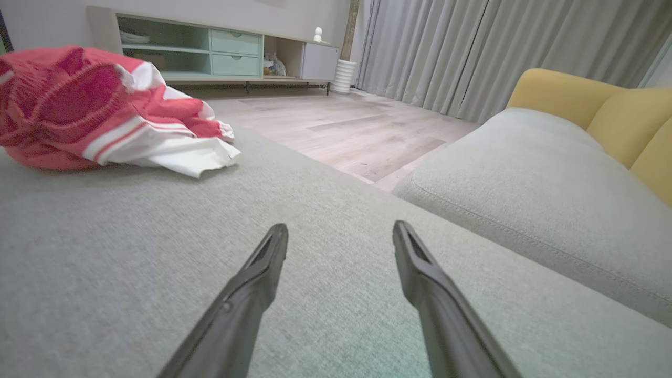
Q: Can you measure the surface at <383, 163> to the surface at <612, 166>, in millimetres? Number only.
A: 911
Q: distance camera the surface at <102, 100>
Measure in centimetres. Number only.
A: 21.6
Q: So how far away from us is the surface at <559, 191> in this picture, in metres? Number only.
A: 0.454
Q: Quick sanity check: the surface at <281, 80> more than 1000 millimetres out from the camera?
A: yes
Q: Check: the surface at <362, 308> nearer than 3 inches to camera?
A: no
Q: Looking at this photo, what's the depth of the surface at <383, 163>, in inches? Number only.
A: 57.0
